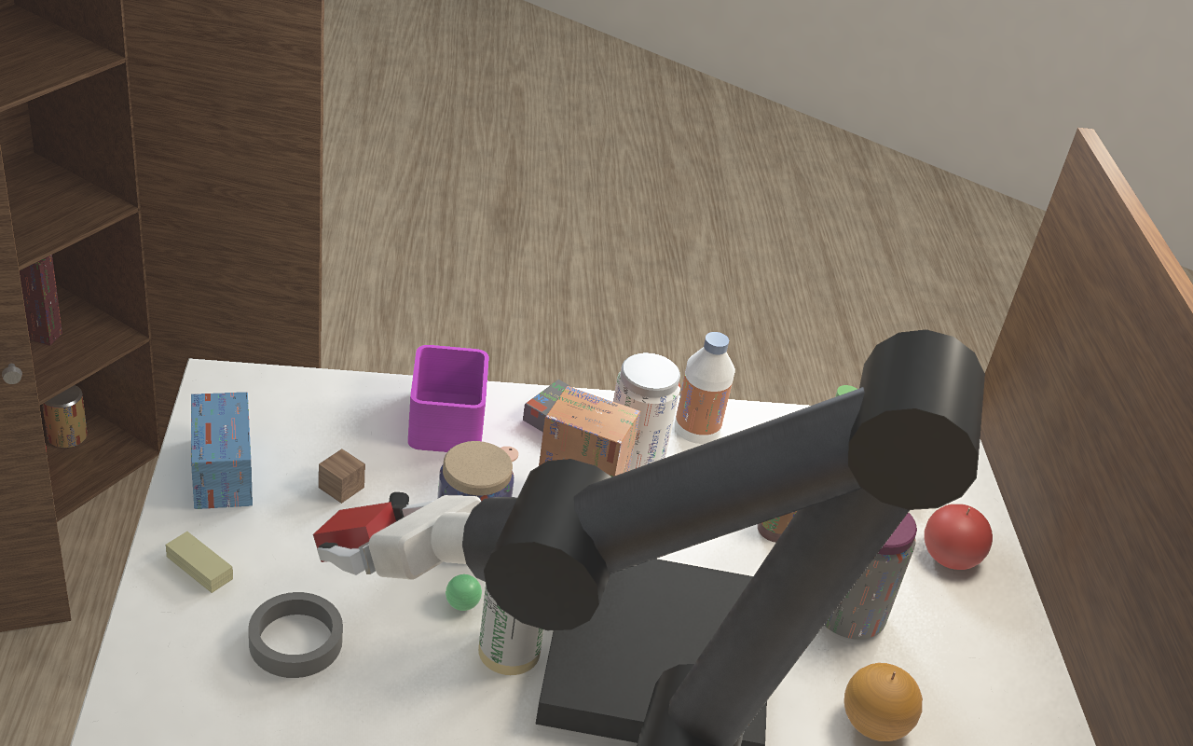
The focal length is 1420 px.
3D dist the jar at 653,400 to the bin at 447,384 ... 0.3 metres
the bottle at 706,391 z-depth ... 1.8 metres
